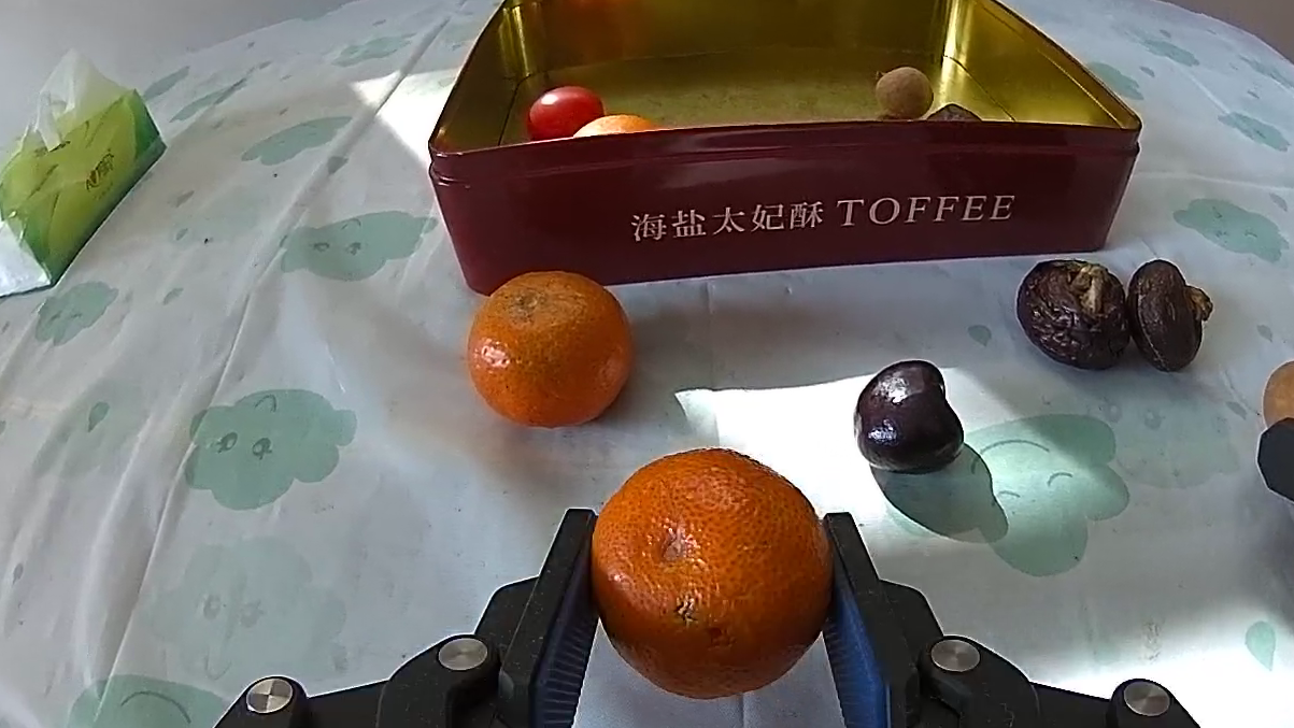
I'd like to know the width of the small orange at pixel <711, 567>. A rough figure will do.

4 cm.

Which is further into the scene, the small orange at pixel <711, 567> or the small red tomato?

The small red tomato.

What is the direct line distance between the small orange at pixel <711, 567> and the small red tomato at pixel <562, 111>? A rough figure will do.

20 cm.

